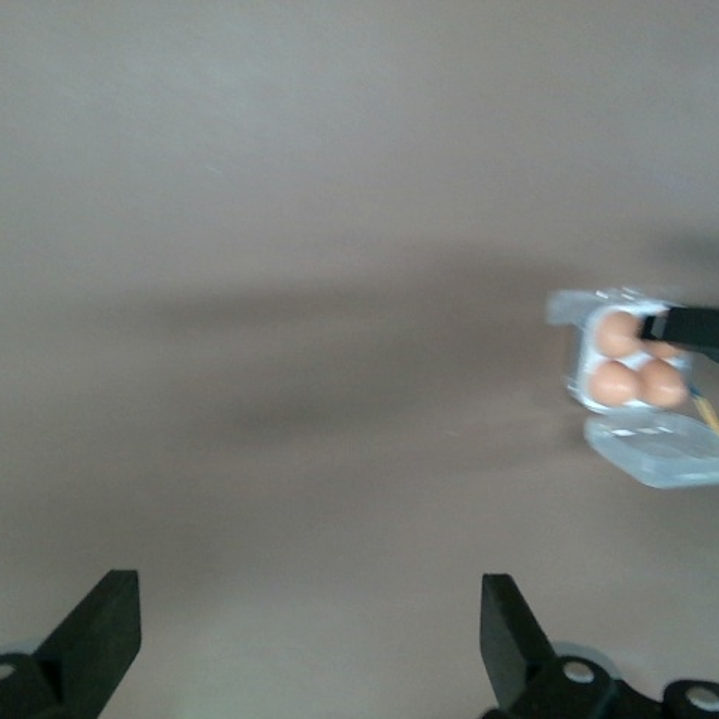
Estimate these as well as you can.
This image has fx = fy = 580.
If the photo were mistakenly rotated 180 degrees and then flipped left-to-right, which side of centre would the lid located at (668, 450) be on, left or right? Format: JSON
Answer: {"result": "right"}
If the lid swapped spots with whatever lies at the centre of the frame, would the lid head right or left? Format: JSON
Answer: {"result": "left"}
